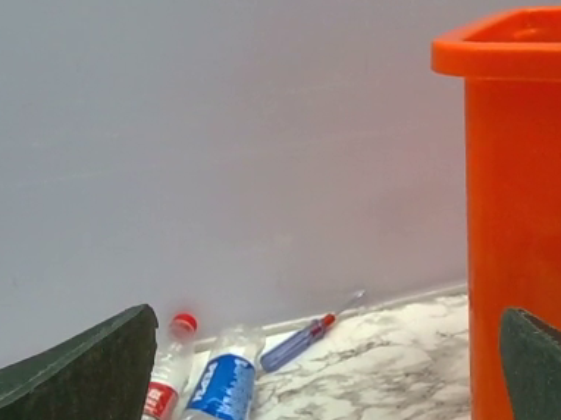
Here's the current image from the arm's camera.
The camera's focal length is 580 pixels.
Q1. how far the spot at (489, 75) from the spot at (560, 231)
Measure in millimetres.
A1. 113 millimetres

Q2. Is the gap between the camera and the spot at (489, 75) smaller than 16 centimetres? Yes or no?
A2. no

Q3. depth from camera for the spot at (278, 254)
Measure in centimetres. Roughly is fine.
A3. 75 centimetres

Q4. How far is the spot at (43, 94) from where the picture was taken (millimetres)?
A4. 635 millimetres

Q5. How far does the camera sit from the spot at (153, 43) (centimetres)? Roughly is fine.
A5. 64 centimetres

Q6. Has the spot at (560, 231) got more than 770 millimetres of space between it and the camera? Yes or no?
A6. no

